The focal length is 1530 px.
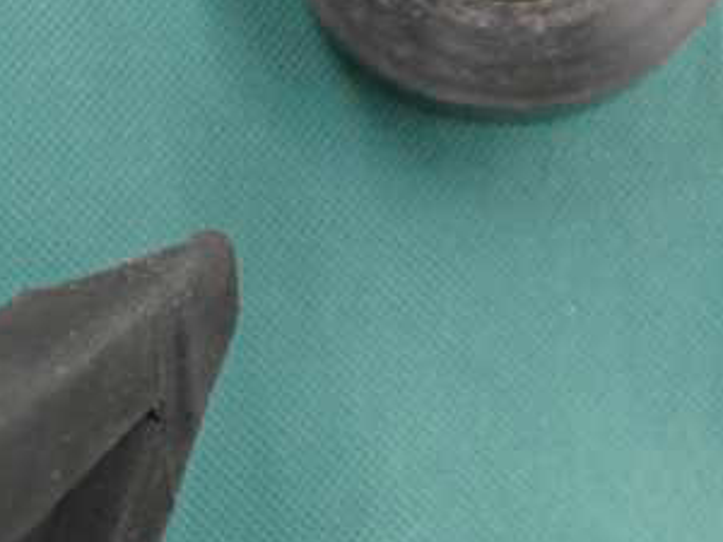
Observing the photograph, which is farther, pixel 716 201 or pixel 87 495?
pixel 716 201

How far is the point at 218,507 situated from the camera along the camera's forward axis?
9.02 inches

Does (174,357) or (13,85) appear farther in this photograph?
(13,85)

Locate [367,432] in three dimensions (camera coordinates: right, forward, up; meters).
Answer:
(0.001, 0.230, -0.024)

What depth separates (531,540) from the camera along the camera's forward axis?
8.98 inches

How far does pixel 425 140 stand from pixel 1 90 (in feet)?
0.21

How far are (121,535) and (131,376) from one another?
1.4 cm

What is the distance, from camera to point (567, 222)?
0.757 feet

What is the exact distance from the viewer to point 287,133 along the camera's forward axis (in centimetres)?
23.2

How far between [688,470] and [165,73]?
0.10m

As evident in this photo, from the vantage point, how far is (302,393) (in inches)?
9.06

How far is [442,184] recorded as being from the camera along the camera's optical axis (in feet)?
0.76

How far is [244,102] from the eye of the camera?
0.23 m

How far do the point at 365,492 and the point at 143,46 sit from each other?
0.07m

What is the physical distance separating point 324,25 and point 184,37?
0.03 m

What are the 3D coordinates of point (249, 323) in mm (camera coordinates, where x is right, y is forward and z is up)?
(-17, 231, -8)

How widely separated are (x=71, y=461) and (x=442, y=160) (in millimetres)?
116

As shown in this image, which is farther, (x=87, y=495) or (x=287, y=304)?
(x=287, y=304)

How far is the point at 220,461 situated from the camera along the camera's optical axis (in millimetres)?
230

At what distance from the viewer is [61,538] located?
13.9 cm

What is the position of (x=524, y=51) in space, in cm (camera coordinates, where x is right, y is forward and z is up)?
(2.3, 21.4, 3.1)
